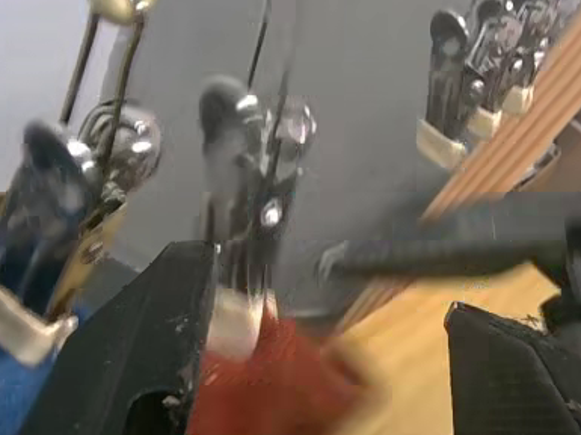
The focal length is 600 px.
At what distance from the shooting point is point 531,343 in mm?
82

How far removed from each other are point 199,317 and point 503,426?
0.04m

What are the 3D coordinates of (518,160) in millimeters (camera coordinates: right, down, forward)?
(210, -52, 549)

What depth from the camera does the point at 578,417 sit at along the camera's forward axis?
0.222 feet

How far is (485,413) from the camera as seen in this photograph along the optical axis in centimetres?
8.5

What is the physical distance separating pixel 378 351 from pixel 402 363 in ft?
0.06

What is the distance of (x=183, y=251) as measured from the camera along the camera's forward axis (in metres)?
0.09

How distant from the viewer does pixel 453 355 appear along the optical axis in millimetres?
102

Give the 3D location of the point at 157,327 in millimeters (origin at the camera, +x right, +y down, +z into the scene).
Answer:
(-16, 13, 72)

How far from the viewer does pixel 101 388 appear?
0.06 meters

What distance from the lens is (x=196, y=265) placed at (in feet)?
0.29

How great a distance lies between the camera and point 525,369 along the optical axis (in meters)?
0.08

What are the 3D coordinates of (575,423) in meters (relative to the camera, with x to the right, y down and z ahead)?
(0.033, 0.024, 0.067)

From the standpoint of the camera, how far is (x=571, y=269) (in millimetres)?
145
